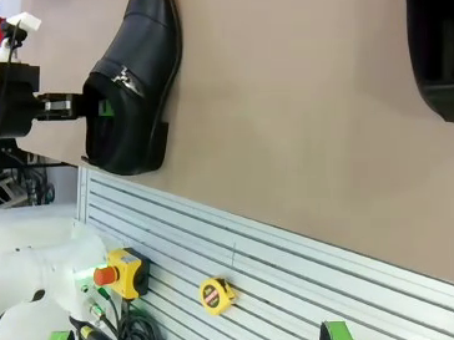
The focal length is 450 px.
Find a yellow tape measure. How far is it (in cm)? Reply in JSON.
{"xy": [216, 295], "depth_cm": 73.5}
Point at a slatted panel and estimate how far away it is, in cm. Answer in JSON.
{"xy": [291, 287], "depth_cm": 64.1}
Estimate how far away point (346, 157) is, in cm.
40.6
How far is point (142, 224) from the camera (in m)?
0.902
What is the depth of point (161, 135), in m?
0.583
